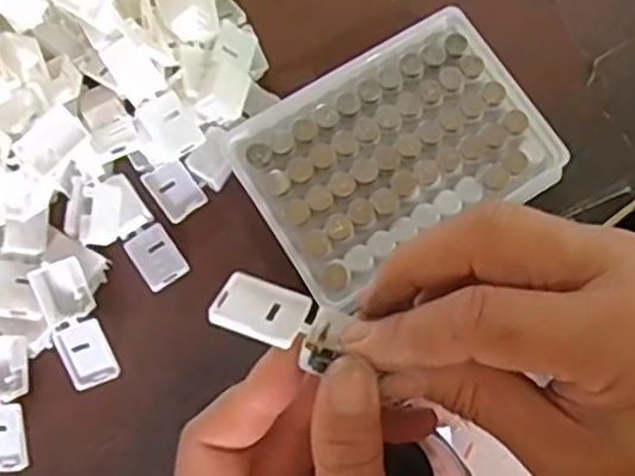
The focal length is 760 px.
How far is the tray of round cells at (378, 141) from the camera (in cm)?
35.0
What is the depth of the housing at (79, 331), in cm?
32.7
